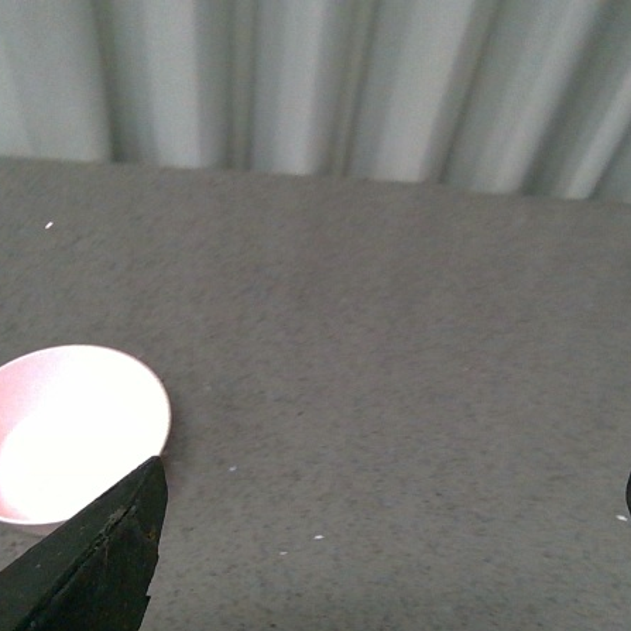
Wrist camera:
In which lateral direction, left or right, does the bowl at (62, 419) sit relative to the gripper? left
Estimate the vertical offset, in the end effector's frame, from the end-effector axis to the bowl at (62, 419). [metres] 0.161 down
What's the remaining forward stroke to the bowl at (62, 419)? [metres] 0.223
